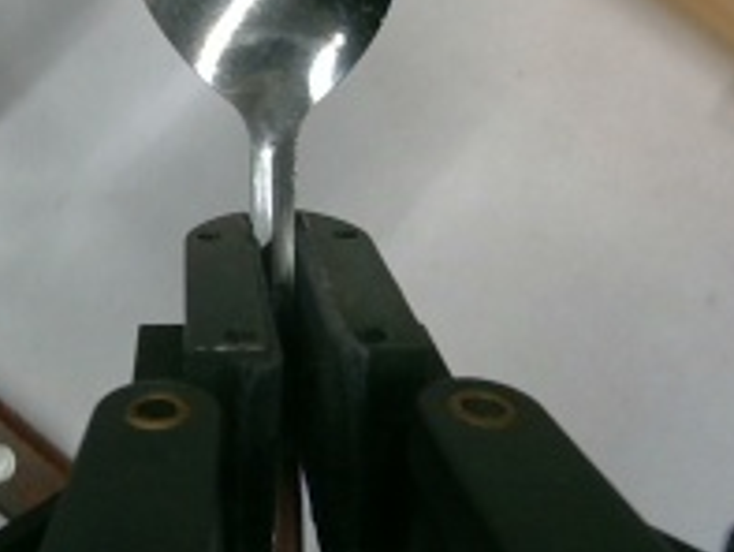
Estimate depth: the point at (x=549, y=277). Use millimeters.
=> around 164 mm
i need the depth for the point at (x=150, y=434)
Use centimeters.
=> around 6.5 cm
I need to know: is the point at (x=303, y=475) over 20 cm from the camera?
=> no
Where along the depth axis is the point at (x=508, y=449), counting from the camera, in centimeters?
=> around 6.7 cm
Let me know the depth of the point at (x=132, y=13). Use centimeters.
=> around 15.7 cm
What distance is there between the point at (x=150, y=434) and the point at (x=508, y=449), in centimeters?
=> around 2.8 cm
